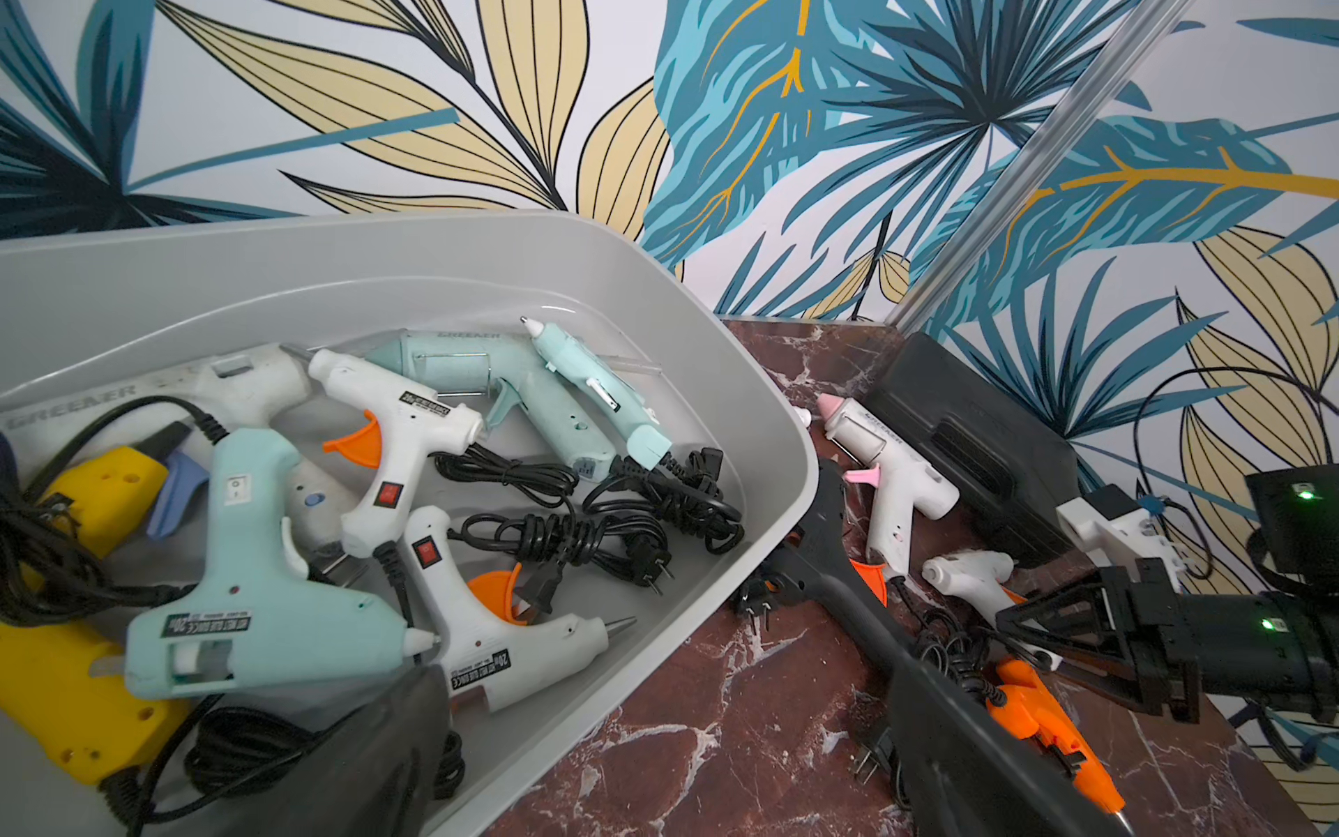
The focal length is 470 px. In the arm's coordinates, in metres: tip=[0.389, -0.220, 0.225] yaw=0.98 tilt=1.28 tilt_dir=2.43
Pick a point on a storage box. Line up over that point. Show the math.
Storage box: pixel (118, 303)
Going straight down, the gripper lands at: (511, 818)
Error right in the picture: about -0.267 m
Error up in the picture: about 0.191 m
Picture right, in the arm's axes = (cos(yaw), sin(yaw)) = (cos(0.98), sin(0.98)) = (0.557, 0.830)
Picture up, in the arm's axes = (-sin(yaw), cos(yaw)) = (-0.830, 0.557)
Move = error right * picture right + error up * picture up = -0.267 * (0.557, 0.830) + 0.191 * (-0.830, 0.557) = (-0.307, -0.115) m
New position = tip + move = (0.389, -0.220) + (-0.307, -0.115) = (0.082, -0.335) m
Distance to move = sqrt((-0.307)^2 + (-0.115)^2) = 0.328 m
Already lined up (within 0.02 m)? 0.328 >= 0.02, so no
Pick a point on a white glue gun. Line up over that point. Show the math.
White glue gun: pixel (913, 486)
Going straight down, the gripper lands at: (511, 818)
Error right in the picture: about 0.324 m
Error up in the picture: about 0.247 m
Picture right, in the arm's axes = (cos(yaw), sin(yaw)) = (cos(0.98), sin(0.98)) = (0.557, 0.830)
Picture up, in the arm's axes = (-sin(yaw), cos(yaw)) = (-0.830, 0.557)
Move = error right * picture right + error up * picture up = 0.324 * (0.557, 0.830) + 0.247 * (-0.830, 0.557) = (-0.025, 0.406) m
New position = tip + move = (0.389, -0.220) + (-0.025, 0.406) = (0.364, 0.186) m
Distance to move = sqrt((-0.025)^2 + 0.406^2) = 0.407 m
Already lined up (within 0.02 m)? 0.407 >= 0.02, so no
